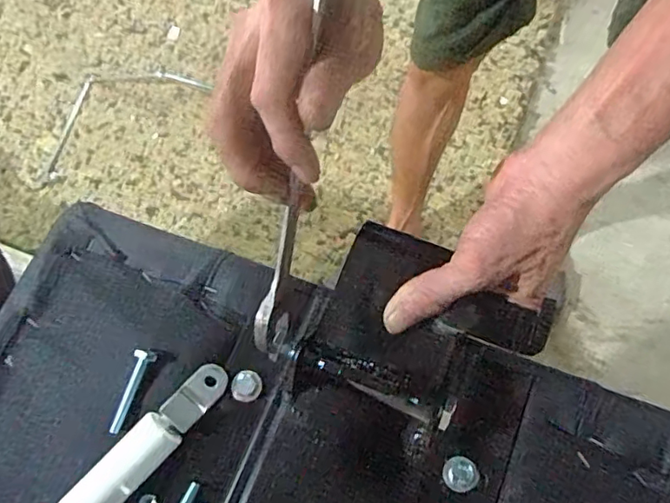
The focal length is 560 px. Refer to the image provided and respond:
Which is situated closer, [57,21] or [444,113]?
[444,113]

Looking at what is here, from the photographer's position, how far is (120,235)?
0.393 meters

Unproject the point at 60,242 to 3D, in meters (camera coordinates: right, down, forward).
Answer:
(-0.187, -0.006, 0.393)

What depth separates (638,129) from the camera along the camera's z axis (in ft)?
0.868

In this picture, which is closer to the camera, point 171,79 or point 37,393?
point 37,393

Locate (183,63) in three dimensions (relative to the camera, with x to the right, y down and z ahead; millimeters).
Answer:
(-329, -411, 1255)

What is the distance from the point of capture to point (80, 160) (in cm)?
119.3

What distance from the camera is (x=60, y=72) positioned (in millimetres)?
1289

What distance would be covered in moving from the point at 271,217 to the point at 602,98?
847 millimetres

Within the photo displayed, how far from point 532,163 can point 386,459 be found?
0.184 meters

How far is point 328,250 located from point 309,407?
742mm

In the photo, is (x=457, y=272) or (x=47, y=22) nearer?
(x=457, y=272)

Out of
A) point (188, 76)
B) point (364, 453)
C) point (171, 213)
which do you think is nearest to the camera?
point (364, 453)

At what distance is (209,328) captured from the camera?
363mm

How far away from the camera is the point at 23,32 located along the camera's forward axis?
1342mm

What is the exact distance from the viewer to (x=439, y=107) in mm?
784

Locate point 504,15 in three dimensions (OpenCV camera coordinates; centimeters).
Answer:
(20.2, -28.1, 65.9)

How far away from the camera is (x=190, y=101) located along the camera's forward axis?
3.998 ft

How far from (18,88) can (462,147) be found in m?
0.979

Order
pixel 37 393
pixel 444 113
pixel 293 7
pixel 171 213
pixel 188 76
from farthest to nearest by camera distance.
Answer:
1. pixel 188 76
2. pixel 171 213
3. pixel 444 113
4. pixel 37 393
5. pixel 293 7

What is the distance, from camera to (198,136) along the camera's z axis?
118.3 centimetres

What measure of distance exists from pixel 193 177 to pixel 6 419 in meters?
0.832

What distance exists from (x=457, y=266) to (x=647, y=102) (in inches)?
4.77
